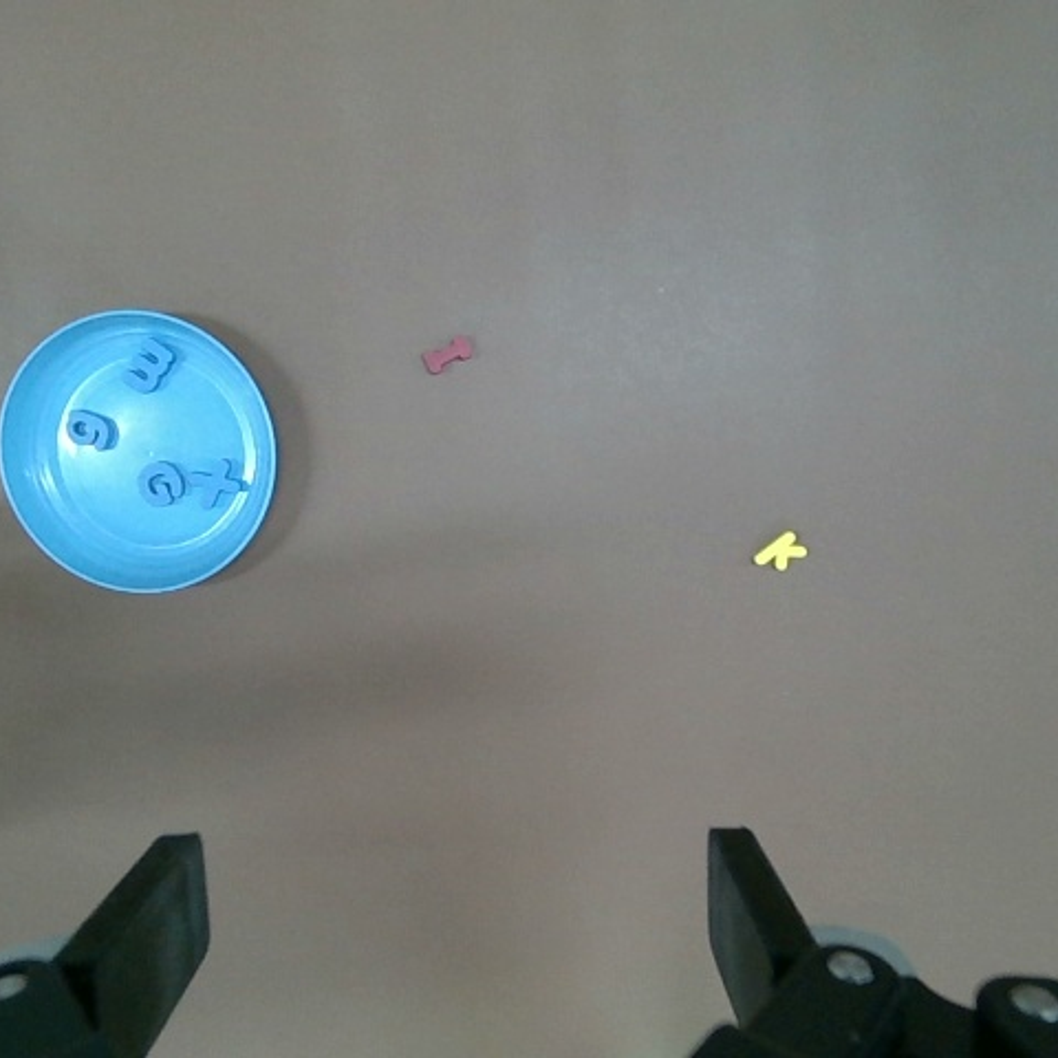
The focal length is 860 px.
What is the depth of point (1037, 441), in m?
0.602
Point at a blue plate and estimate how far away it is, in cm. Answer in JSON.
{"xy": [137, 439], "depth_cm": 61.2}
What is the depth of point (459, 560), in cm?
62.3
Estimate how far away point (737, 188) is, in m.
0.585
